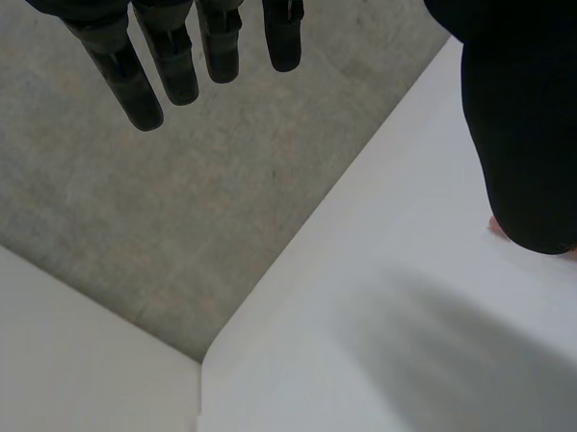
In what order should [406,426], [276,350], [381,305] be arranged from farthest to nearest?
1. [276,350]
2. [381,305]
3. [406,426]

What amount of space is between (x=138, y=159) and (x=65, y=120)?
0.120 metres

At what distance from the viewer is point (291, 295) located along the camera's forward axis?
21.39 inches

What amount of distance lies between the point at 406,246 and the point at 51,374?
0.425m

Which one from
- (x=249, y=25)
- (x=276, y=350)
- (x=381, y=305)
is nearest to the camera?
(x=381, y=305)

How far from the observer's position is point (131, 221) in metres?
0.639

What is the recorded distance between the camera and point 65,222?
0.618 meters

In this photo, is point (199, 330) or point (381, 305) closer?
point (381, 305)

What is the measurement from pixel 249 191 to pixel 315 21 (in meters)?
0.317

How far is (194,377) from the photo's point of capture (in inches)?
24.82

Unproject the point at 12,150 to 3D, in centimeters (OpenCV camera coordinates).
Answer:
(-42.5, -10.1, 58.4)

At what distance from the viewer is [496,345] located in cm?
23.8

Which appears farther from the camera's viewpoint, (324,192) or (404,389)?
(324,192)

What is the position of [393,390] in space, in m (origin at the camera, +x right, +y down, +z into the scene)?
(0.080, 0.133, 0.284)

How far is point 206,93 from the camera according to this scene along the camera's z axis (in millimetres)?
630

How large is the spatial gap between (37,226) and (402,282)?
57.3cm

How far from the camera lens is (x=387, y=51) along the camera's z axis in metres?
0.684

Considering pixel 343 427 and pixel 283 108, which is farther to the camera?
pixel 283 108

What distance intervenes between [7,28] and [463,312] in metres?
0.700

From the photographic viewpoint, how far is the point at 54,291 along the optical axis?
1.941 ft

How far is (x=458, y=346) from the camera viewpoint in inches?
10.25

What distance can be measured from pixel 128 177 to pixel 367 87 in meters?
0.447

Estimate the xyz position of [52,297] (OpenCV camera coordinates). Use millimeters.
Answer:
(-356, 124, 573)
